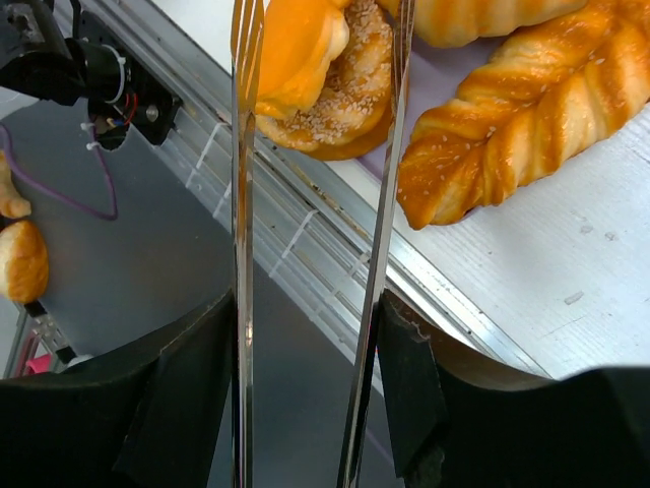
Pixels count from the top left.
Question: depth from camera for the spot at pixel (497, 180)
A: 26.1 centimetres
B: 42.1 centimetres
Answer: A

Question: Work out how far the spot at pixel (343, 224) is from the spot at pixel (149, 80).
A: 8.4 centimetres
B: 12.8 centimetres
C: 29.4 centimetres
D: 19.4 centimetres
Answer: C

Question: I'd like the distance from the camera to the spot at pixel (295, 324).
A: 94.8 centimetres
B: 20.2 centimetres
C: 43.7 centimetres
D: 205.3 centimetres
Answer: C

